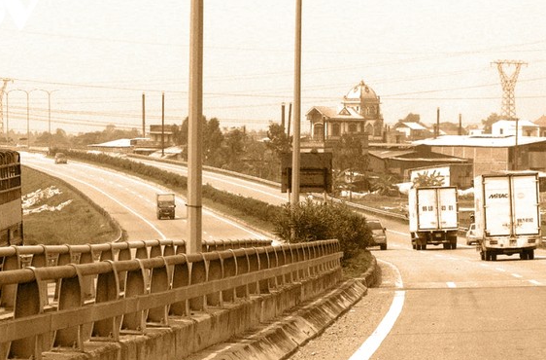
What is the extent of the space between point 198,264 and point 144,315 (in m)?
3.03

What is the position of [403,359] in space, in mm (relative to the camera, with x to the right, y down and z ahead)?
(1608, 2205, 15630)

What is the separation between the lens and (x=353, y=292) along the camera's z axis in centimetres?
2824

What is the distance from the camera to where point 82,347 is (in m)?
9.88

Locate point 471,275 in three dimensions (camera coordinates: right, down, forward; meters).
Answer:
(6.27, 3.02, 40.14)

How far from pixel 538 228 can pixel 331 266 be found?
925 inches

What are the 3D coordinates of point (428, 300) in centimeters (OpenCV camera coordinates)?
(344, 264, 2802)

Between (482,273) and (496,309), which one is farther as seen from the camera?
(482,273)

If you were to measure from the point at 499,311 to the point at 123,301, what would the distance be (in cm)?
1366

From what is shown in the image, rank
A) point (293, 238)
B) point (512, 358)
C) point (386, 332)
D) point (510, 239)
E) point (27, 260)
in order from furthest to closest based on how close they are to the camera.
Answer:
point (510, 239) > point (293, 238) > point (27, 260) > point (386, 332) > point (512, 358)

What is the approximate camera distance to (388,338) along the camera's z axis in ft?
61.5

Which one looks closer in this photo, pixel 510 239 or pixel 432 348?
pixel 432 348

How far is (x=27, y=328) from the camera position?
850 centimetres

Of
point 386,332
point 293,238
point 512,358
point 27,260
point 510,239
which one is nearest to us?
point 512,358

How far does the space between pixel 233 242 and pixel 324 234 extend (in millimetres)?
3184

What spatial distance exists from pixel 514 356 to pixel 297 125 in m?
23.7

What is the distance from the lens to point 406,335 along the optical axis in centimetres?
1918

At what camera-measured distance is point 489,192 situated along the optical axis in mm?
53402

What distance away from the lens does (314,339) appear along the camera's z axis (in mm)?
18866

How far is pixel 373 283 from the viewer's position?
116 ft

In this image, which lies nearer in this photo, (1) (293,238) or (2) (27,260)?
(2) (27,260)

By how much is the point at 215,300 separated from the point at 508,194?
38.7m

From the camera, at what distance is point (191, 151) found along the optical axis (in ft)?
58.8
